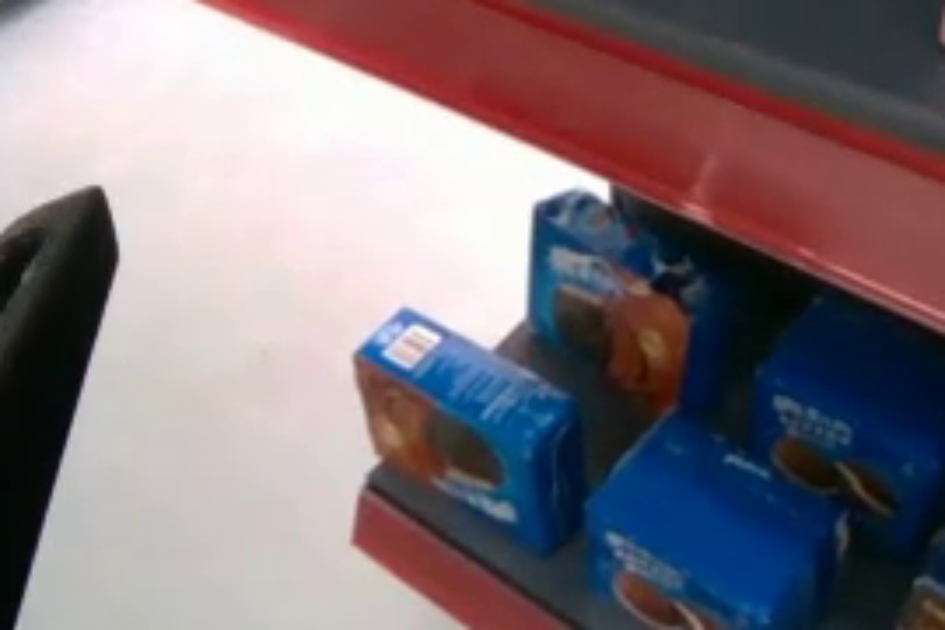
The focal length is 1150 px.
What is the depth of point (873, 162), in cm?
29.0
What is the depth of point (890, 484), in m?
0.611
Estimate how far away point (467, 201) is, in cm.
160.2
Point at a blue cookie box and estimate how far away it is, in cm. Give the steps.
Location: (698, 523)
Edge pixels: (612, 476), (814, 620)
Size in the image = sqrt((814 - 612)^2 + (620 - 476)^2) = 248 px
Physical size: about 12.4 cm
Depth = focal length * physical size / size in the image = 1150 * 12.4 / 248 = 57.5 cm
